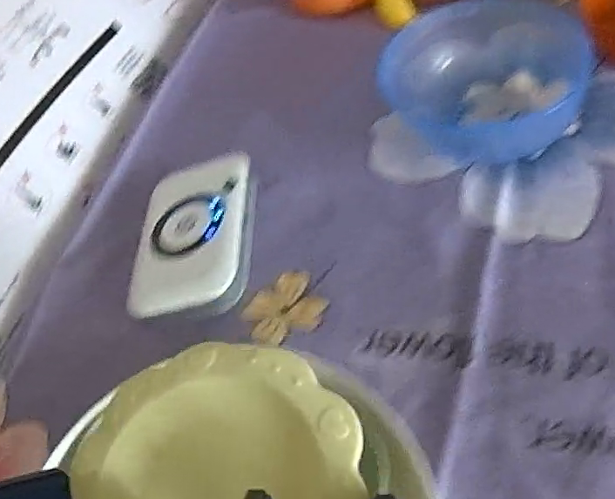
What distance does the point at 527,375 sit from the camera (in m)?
0.24

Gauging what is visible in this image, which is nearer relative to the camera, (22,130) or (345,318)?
(345,318)

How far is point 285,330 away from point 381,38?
8.63 inches

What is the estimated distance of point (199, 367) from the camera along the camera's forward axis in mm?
182

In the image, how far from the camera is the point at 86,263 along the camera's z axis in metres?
0.37

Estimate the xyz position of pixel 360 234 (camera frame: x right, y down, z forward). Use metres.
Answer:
(0.025, -0.007, 0.311)

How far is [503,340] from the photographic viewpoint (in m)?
0.25

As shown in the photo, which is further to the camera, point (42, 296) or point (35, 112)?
point (35, 112)

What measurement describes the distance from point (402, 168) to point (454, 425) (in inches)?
5.67

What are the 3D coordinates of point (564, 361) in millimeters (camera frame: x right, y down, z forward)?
(100, 41, 235)

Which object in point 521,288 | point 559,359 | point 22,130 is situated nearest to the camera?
point 559,359

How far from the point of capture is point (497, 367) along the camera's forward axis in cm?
24.3

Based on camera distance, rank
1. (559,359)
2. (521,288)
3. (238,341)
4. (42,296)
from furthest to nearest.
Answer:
1. (42,296)
2. (238,341)
3. (521,288)
4. (559,359)

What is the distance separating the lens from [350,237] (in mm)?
312

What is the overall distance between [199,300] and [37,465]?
0.12m

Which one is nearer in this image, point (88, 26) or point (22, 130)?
point (22, 130)

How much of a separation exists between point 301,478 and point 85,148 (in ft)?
1.21

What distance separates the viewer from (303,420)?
16.4 cm

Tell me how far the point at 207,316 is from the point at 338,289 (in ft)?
0.21

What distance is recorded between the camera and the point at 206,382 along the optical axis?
0.590 ft

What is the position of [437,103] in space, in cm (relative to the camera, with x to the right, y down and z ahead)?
(7.1, -8.2, 34.9)

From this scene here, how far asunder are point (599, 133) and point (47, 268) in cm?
35.0

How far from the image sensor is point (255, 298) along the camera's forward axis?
0.31m
